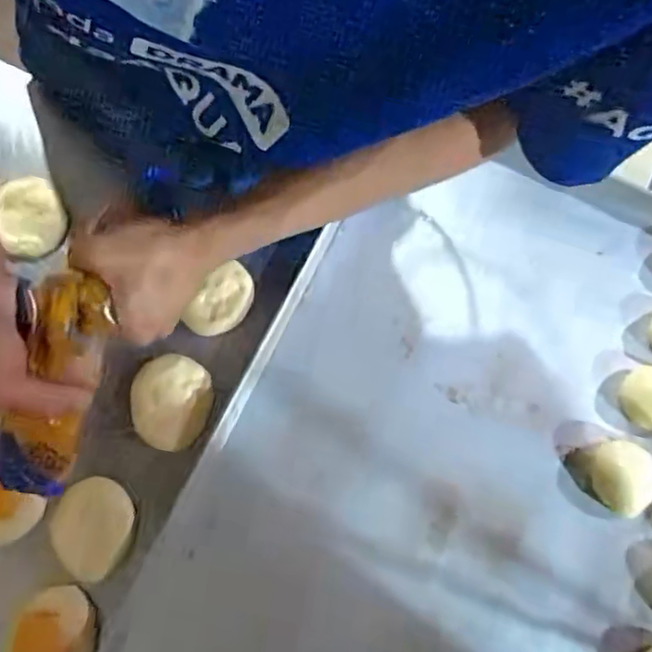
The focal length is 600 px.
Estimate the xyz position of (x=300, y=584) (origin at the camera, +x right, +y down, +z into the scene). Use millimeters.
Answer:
(-22, 215, 496)

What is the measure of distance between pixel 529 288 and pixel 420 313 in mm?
104

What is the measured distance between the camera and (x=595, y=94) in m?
0.302

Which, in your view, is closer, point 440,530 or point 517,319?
point 440,530

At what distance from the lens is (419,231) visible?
0.580 metres

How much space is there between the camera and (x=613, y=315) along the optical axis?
57.4 centimetres

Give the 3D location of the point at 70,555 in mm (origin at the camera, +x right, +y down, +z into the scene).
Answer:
(-204, 183, 468)

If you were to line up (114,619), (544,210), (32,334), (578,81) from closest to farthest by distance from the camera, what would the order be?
(578,81) → (32,334) → (114,619) → (544,210)

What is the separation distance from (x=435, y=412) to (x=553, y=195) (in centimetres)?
23.0

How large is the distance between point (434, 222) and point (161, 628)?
428 millimetres

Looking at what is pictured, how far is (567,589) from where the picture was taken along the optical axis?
497 mm

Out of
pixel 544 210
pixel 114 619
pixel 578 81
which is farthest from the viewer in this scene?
pixel 544 210

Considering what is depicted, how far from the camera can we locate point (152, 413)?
0.506m

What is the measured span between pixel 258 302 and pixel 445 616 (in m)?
0.304

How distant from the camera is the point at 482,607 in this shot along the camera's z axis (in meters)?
0.489

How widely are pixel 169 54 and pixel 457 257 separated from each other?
337mm

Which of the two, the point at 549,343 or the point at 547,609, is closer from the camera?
the point at 547,609

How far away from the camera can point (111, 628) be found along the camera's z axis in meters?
0.465

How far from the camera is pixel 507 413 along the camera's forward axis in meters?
0.539

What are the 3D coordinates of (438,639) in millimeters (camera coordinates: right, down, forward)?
(88, 247, 477)

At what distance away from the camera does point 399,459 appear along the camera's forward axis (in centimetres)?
52.0

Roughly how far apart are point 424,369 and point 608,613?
0.239m

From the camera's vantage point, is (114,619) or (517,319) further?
(517,319)
